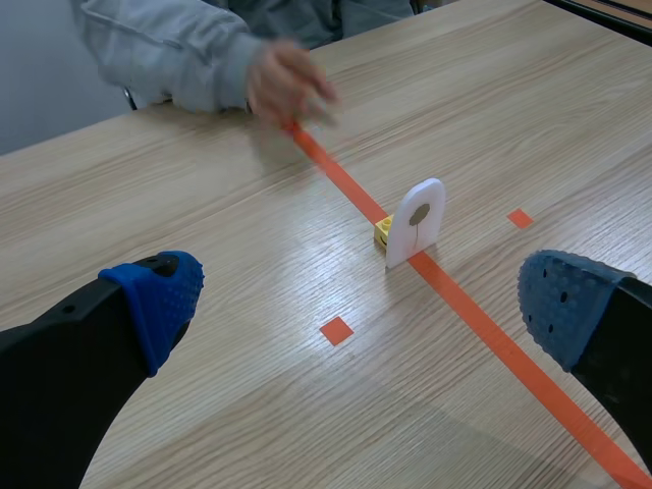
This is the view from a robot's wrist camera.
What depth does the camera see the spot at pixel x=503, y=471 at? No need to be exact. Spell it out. Ten inches
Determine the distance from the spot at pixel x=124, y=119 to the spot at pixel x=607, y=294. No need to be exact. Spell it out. Twenty-two inches
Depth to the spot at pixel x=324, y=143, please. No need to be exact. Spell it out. Eighteen inches
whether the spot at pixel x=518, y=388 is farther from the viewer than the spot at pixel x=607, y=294 Yes
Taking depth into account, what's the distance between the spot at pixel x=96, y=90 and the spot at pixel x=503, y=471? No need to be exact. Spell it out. Forty-seven inches
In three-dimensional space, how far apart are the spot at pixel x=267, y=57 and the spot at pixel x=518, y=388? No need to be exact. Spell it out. Sixteen inches
